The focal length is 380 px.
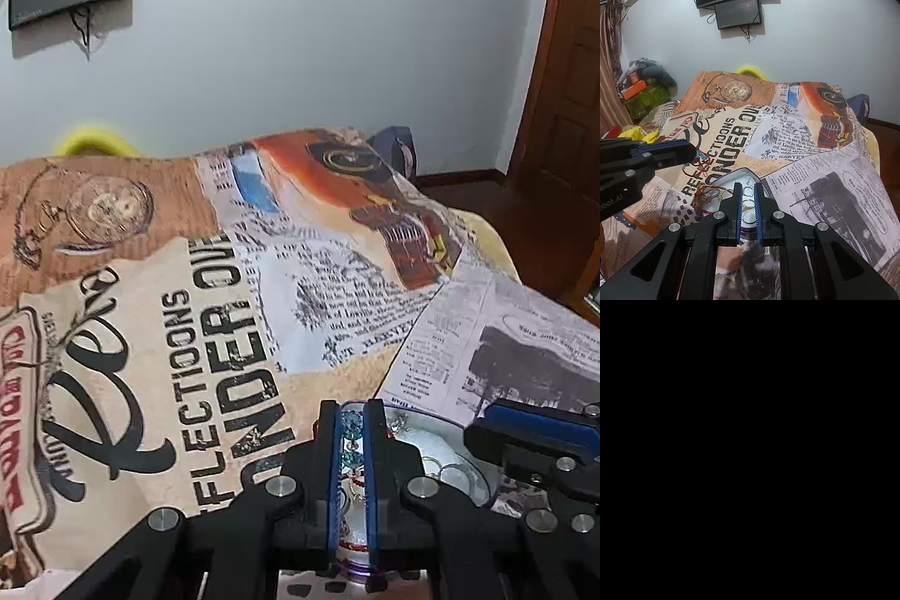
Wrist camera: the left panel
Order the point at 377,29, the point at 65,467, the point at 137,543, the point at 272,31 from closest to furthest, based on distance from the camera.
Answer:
the point at 137,543 < the point at 65,467 < the point at 272,31 < the point at 377,29

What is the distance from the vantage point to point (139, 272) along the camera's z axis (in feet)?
1.096

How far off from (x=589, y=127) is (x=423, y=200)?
5.026ft

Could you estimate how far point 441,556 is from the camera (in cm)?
5.4

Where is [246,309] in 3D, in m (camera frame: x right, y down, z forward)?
(-0.043, 0.007, 0.304)

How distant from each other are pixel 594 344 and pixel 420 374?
17.7 cm

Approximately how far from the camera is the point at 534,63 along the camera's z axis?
57.61 inches

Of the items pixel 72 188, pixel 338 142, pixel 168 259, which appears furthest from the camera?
pixel 338 142

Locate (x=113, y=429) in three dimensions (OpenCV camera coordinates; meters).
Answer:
(-0.127, 0.083, 0.222)

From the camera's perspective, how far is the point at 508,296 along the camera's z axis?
1.083 feet

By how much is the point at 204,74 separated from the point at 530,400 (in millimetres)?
1333

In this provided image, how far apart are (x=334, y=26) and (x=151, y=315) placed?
1.376 meters

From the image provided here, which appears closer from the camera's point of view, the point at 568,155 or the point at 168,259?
the point at 168,259

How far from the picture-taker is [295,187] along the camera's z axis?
1.994 ft

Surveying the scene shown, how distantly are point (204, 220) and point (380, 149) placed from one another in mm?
1098

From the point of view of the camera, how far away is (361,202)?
59.2 centimetres

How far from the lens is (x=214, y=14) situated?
991 mm

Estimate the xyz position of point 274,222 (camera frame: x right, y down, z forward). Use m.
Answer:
(-0.038, -0.112, 0.544)

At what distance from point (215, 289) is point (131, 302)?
0.073 meters

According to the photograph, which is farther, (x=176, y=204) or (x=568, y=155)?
(x=568, y=155)

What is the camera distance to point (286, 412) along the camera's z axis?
24.0 centimetres

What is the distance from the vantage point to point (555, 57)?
1.330 meters

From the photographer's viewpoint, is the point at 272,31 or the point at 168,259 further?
the point at 272,31
